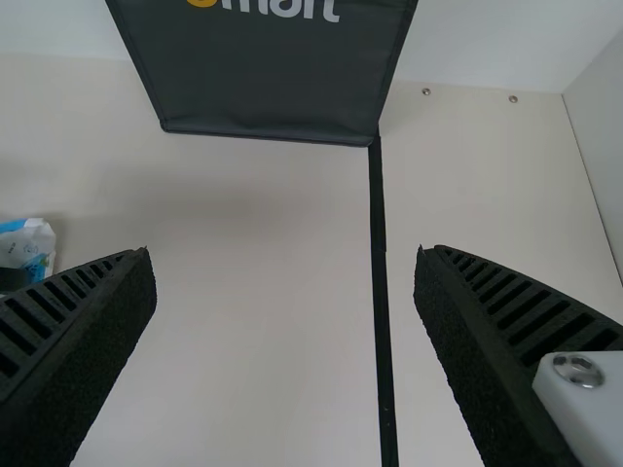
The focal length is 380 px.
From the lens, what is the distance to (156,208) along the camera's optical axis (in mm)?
477

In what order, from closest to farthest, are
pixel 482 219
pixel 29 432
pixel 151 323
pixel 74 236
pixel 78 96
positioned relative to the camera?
pixel 29 432, pixel 151 323, pixel 74 236, pixel 482 219, pixel 78 96

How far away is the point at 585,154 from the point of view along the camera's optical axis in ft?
1.850

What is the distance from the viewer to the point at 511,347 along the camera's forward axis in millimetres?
73

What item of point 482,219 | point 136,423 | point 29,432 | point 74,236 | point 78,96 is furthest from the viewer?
point 78,96

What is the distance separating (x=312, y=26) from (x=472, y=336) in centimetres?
38.0

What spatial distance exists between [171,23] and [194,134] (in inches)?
6.58

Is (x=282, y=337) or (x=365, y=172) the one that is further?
(x=365, y=172)

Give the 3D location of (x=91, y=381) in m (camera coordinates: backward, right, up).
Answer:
(-0.079, -0.046, -0.031)

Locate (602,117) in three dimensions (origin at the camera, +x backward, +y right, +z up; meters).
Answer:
(-0.539, 0.413, 0.165)

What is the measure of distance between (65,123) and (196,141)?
18.2 centimetres

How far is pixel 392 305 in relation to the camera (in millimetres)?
449

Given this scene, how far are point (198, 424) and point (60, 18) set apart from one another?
0.558 m

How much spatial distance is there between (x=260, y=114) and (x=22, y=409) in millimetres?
472

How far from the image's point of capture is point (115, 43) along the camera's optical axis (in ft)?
1.823

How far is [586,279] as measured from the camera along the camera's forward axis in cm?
48.5

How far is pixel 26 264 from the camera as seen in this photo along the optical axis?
411 millimetres

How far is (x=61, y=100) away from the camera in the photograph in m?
0.537

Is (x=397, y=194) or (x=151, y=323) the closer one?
(x=151, y=323)

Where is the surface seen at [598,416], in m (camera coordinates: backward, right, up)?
(-0.053, 0.040, -0.026)

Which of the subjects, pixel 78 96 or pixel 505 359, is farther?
pixel 78 96

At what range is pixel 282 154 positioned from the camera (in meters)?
0.526

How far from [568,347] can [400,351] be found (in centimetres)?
37.8
